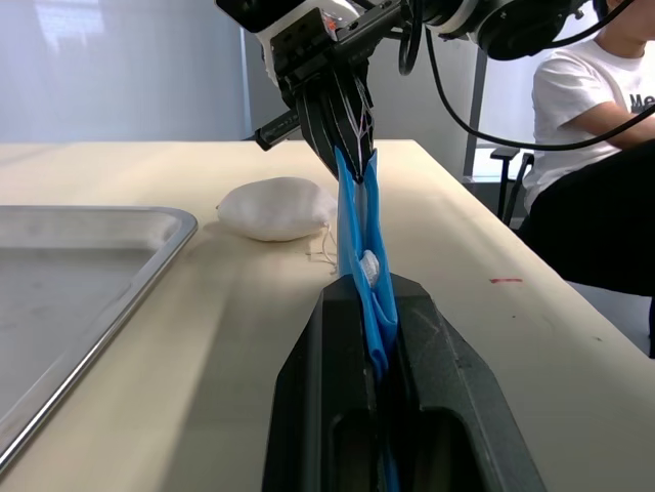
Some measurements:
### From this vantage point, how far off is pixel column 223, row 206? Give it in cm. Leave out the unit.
30.2

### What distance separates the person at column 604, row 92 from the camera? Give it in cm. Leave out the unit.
96.5

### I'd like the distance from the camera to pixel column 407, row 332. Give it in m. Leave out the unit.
0.066

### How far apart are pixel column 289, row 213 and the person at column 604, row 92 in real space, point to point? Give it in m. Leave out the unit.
1.032

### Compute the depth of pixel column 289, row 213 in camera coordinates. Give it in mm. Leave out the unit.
296

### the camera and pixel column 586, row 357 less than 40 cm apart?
Yes.

